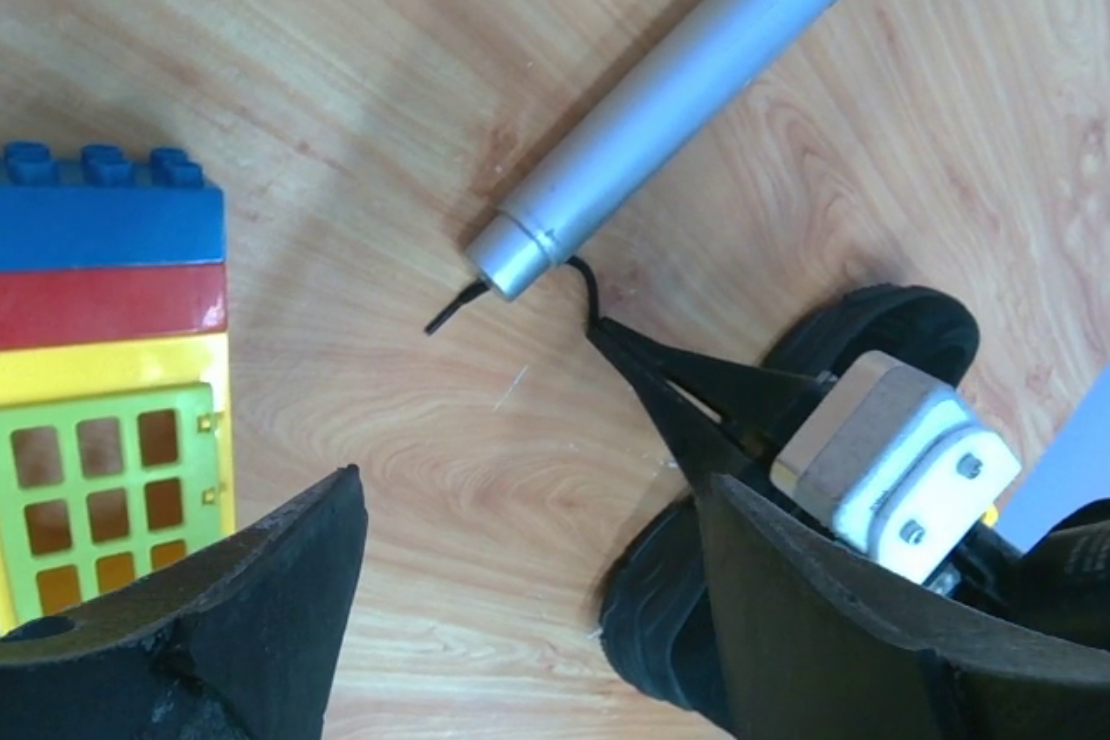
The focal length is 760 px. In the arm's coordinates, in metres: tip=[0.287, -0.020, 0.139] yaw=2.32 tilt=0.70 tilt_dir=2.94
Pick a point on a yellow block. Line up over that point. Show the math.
Yellow block: pixel (23, 376)
Spot straight below the gripper: (303, 286)
Gap right in the picture ≈ -0.079 m
Gap up in the picture ≈ 0.004 m
Picture right, in the arm's axes = (cos(yaw), sin(yaw)) = (cos(2.32), sin(2.32)) = (-0.681, 0.732)
Picture up, in the arm's axes = (-sin(yaw), cos(yaw)) = (-0.732, -0.681)
Move = gap right × picture right + gap up × picture up = -0.079 × (-0.681, 0.732) + 0.004 × (-0.732, -0.681) = (0.051, -0.061) m
Goal = tip + move = (0.287, -0.020) + (0.051, -0.061) = (0.338, -0.081) m
Length of the move = √(0.051² + (-0.061)²) = 0.080 m
Already lined up (within 0.02 m)? 0.080 ≥ 0.02, so no
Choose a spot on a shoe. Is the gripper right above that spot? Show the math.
Shoe: pixel (913, 323)
Spot straight below the gripper: (303, 286)
Gap right in the picture ≈ 0.306 m
Gap up in the picture ≈ -0.067 m
Picture right, in the arm's axes = (cos(yaw), sin(yaw)) = (cos(2.32), sin(2.32)) = (-0.681, 0.732)
Picture up, in the arm's axes = (-sin(yaw), cos(yaw)) = (-0.732, -0.681)
Move = gap right × picture right + gap up × picture up = 0.306 × (-0.681, 0.732) + (-0.067) × (-0.732, -0.681) = (-0.159, 0.270) m
Goal = tip + move = (0.287, -0.020) + (-0.159, 0.270) = (0.128, 0.250) m
Length of the move = √((-0.159)² + 0.270²) = 0.313 m
Lined up (within 0.02 m)? 0.313 ≥ 0.02, so no
